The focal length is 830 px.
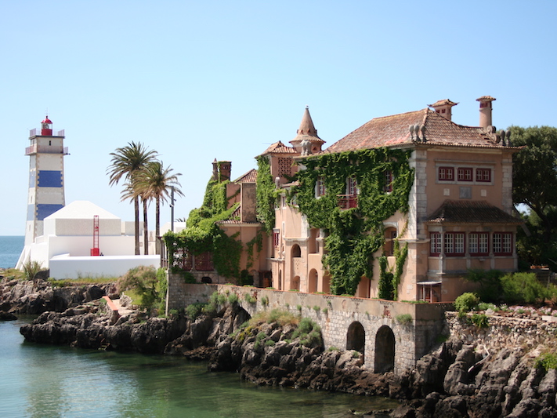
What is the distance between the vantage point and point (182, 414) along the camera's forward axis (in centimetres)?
3792

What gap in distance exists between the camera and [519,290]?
3900 centimetres

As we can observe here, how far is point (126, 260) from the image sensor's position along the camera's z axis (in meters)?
73.4

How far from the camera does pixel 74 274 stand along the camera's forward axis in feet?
237

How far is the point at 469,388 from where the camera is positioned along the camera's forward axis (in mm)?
34462

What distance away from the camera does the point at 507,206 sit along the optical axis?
44698mm

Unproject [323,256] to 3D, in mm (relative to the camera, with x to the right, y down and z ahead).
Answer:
(2670, 2762, 48969)

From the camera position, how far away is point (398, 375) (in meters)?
38.0

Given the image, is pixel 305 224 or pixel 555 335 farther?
pixel 305 224

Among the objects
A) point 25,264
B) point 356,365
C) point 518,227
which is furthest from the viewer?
point 25,264

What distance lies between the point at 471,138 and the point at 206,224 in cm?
2014

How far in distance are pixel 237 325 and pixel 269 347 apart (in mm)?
5711

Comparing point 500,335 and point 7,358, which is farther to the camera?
point 7,358

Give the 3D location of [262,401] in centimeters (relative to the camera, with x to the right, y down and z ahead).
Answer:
(-77, 903, 3903)

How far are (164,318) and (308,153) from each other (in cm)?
1384

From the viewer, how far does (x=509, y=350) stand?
1370 inches

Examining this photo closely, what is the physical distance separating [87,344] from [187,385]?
1381 cm

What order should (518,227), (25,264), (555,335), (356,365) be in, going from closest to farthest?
(555,335), (356,365), (518,227), (25,264)

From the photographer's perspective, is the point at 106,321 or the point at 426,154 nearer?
the point at 426,154

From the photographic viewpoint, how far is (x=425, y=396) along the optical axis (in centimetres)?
3604

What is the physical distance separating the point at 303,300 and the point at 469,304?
32.7 feet

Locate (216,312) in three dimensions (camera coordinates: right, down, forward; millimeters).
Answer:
(-3842, 6419, 51649)

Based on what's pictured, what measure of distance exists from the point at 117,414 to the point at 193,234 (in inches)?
758
